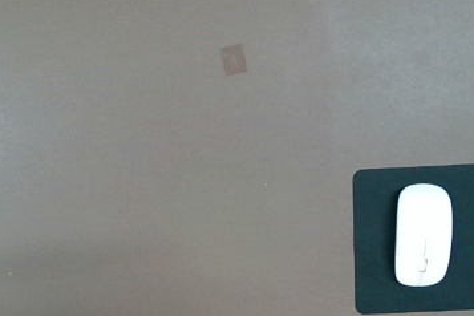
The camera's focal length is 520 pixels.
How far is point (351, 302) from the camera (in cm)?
57.9
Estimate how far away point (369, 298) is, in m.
0.58
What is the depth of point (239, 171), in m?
0.56
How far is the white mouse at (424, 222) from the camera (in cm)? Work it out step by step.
Real size ≈ 11.1 cm
Opposite edges: (421, 285), (426, 183)
Apparent size = √((426 − 421)² + (285 − 183)²) = 102 px
Depth = focal length × real size / apparent size = 520 × 11.1 / 102 = 56.6 cm
